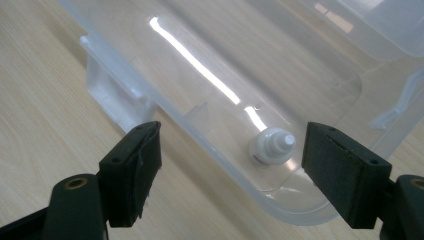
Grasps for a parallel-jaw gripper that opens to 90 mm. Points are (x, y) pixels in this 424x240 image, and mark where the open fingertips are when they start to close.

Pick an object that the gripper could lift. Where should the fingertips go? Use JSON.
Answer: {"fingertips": [[250, 167], [295, 125]]}

